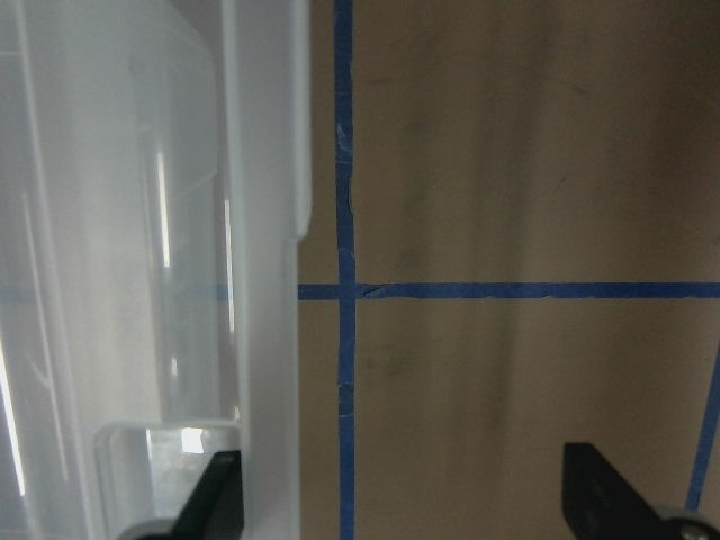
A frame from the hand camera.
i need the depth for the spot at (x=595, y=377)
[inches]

13.0 inches

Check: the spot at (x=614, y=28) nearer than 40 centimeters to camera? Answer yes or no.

yes

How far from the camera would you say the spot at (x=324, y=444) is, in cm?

34.0 centimeters

